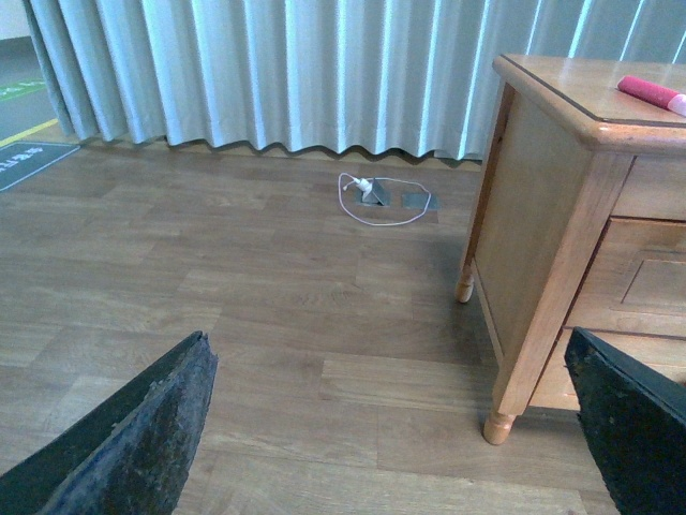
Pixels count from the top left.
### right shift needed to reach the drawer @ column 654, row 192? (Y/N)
Y

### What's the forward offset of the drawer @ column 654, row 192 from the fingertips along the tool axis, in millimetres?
About 310 millimetres

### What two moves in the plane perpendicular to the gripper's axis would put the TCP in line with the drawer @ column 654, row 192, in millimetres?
Right 292 millimetres, down 78 millimetres

